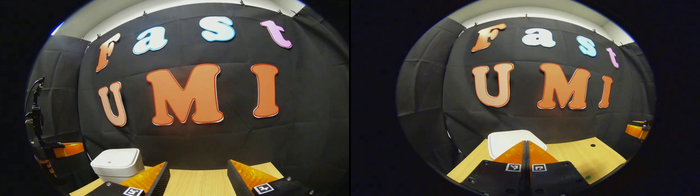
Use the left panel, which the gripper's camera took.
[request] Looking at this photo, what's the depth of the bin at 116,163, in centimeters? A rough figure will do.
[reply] 32 cm
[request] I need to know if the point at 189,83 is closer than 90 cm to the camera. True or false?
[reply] true
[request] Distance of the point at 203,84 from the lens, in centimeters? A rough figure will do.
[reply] 50 cm
